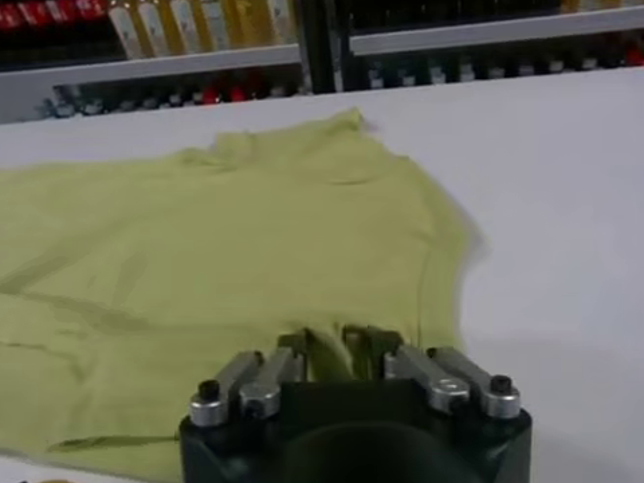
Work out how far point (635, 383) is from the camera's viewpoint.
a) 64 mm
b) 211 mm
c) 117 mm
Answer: b
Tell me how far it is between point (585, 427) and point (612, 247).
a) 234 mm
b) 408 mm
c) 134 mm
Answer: c
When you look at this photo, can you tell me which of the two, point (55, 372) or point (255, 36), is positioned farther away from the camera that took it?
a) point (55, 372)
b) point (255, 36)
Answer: b
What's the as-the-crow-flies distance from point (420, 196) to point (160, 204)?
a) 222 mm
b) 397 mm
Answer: a
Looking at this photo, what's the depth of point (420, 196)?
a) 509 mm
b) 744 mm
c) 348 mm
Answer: c
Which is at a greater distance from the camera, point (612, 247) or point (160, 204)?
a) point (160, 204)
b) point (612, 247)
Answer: a
